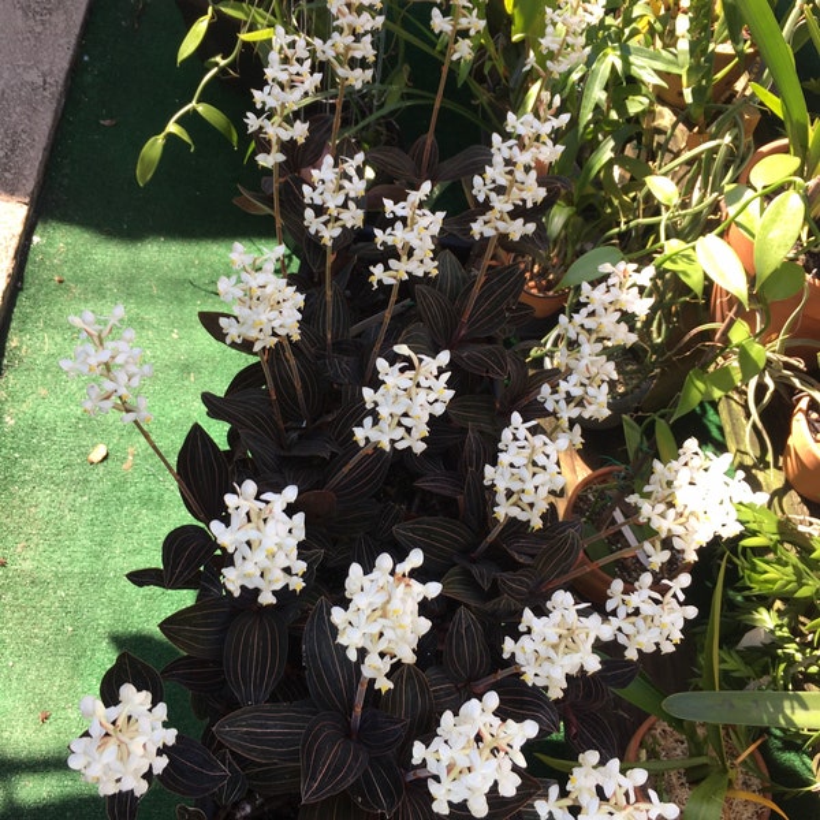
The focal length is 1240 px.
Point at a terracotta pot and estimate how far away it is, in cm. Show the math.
Location: (678, 776)
Edge pixels: (629, 742), (770, 809)
Apparent size = sqrt((770 - 629)**2 + (809 - 742)**2) = 156 px
Real size ~ 12.8 cm
Depth = focal length * real size / apparent size = 1240 * 12.8 / 156 = 101.7 cm
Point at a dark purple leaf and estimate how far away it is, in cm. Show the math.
Location: (328, 663)
Edge pixels: (317, 602), (342, 714)
Apparent size = sqrt((342 - 317)**2 + (714 - 602)**2) = 115 px
Real size ~ 7.1 cm
Depth = focal length * real size / apparent size = 1240 * 7.1 / 115 = 76.6 cm
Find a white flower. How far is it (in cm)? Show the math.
Location: (593, 345)
Edge pixels: (556, 428), (629, 264)
Apparent size = sqrt((629 - 556)**2 + (428 - 264)**2) = 180 px
Real size ~ 12.6 cm
Depth = focal length * real size / apparent size = 1240 * 12.6 / 180 = 86.8 cm
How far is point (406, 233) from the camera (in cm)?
83.3
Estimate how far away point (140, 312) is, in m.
1.311
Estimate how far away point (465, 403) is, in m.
0.932
